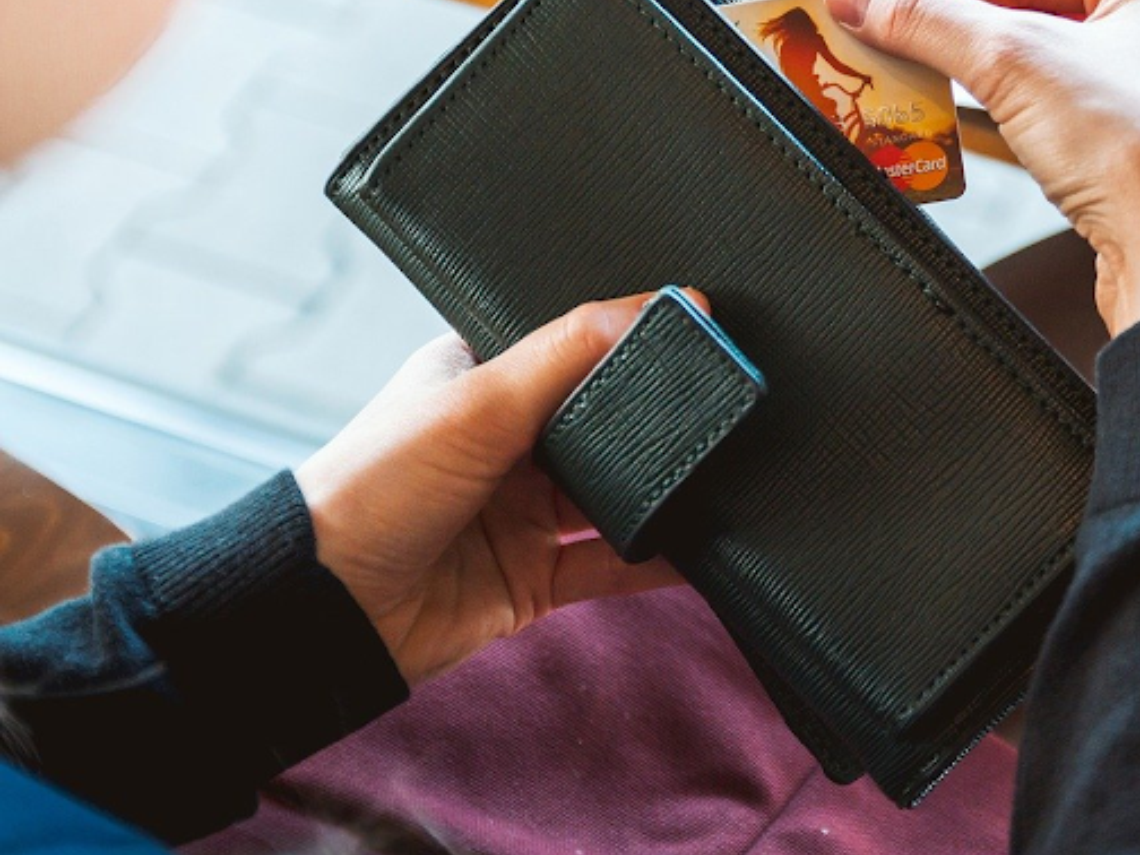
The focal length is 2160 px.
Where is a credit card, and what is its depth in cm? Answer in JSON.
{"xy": [862, 93], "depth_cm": 54.5}
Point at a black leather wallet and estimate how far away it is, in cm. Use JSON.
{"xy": [797, 372], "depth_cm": 50.8}
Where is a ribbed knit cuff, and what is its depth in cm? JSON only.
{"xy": [263, 629], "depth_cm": 53.3}
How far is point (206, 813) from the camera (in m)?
0.53
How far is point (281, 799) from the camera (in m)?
0.57
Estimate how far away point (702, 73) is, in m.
0.51
